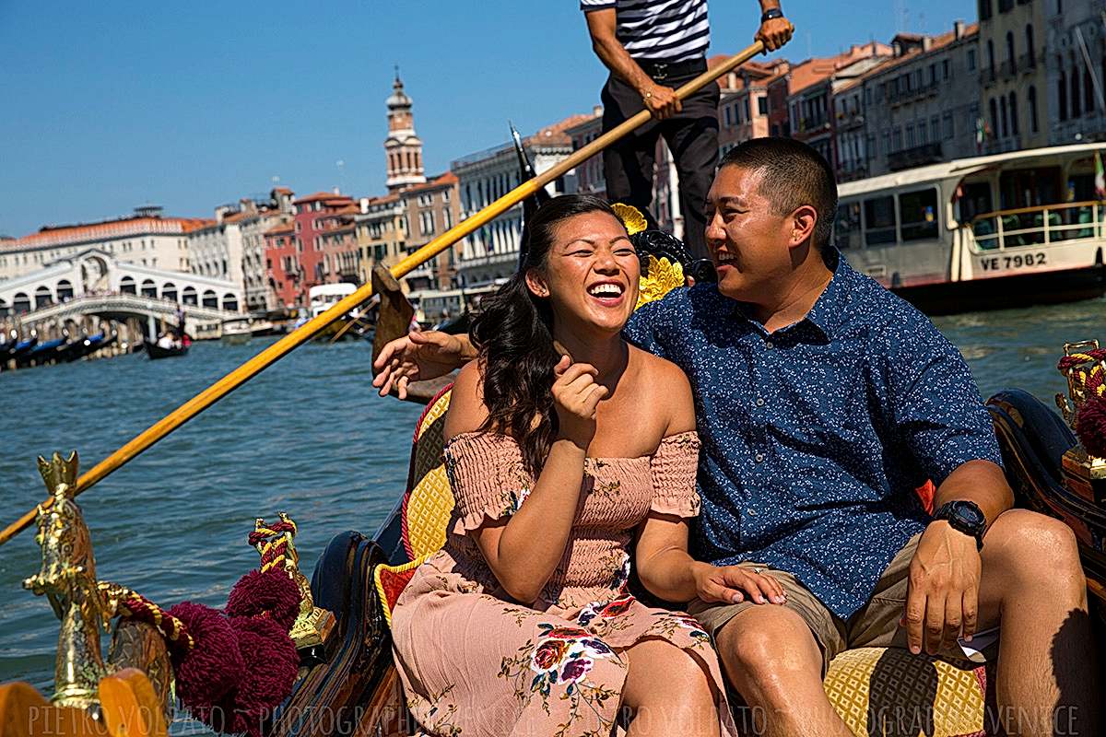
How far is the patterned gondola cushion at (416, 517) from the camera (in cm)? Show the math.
Opposite edges: (451, 383), (384, 617)
Real span: about 31.8 cm
Span in the image = sqrt((451 - 384)^2 + (617 - 383)^2) = 243 px
Focal length: about 1300 px
Depth = focal length * real span / span in the image = 1300 * 31.8 / 243 = 170.1 cm
